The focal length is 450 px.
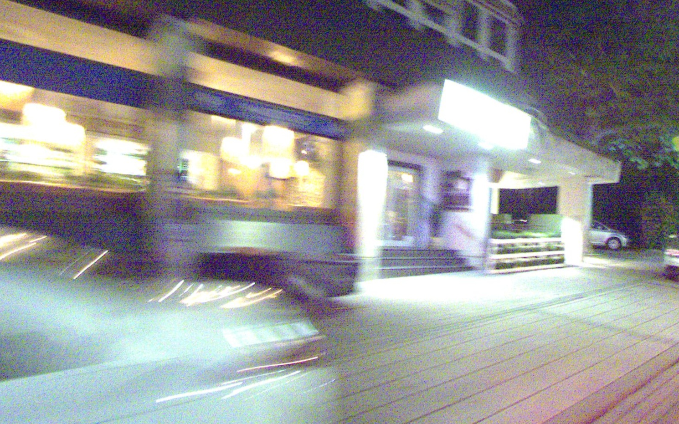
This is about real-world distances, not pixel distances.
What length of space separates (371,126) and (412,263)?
310 centimetres

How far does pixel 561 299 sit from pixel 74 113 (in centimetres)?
1341

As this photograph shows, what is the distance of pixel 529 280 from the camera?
962 cm

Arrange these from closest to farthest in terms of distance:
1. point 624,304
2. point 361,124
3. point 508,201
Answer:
point 624,304 < point 361,124 < point 508,201

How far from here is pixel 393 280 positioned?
892 cm

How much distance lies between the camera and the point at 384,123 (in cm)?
898

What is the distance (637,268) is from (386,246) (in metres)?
7.99

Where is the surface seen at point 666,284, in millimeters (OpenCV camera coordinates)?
(7331, 1567, 9900)

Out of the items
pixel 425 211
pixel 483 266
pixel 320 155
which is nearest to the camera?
pixel 320 155

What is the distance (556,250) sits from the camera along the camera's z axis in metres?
12.3

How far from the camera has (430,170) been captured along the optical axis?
474 inches

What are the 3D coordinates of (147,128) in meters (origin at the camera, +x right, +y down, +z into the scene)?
(-3.02, -1.27, 7.26)

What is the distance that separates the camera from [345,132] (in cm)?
944

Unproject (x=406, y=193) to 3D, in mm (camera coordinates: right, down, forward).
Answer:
(1967, -506, 13110)

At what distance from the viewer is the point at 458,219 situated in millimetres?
11602

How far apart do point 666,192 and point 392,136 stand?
17.8 meters

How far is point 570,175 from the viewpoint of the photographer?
14699 millimetres

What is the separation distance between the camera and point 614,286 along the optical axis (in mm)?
9308

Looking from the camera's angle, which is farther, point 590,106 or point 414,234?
point 590,106

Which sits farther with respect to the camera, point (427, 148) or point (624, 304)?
point (427, 148)

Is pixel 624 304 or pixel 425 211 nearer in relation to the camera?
pixel 624 304

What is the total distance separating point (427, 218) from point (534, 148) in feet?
10.2

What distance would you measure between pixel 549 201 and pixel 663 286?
2566cm
